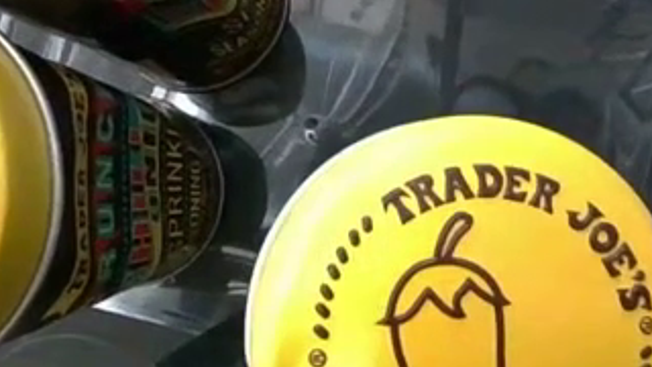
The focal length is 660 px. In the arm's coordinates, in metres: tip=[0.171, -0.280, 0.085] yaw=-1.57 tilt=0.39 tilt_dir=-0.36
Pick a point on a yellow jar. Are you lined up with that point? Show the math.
Yellow jar: at (465, 341)
Spot straight below the gripper: (439, 321)
Error right in the picture ≈ -0.007 m (measured parallel to the ground, though from here the point appears right of the landing spot)
Error up in the picture ≈ 0.005 m (measured parallel to the ground, though from here the point appears below the landing spot)
Picture right, in the arm's axes = (cos(yaw), sin(yaw)) = (cos(-1.57), sin(-1.57)) = (0.001, -1.000)
Picture up, in the arm's axes = (-sin(yaw), cos(yaw)) = (1.000, 0.001)
Move = error right × picture right + error up × picture up = -0.007 × (0.001, -1.000) + 0.005 × (1.000, 0.001) = (0.005, 0.007) m
Target = tip + move = (0.171, -0.280) + (0.005, 0.007) = (0.176, -0.273) m
Length of the move = √(0.005² + 0.007²) = 0.009 m
Lined up (within 0.02 m)? 0.009 < 0.02, so yes
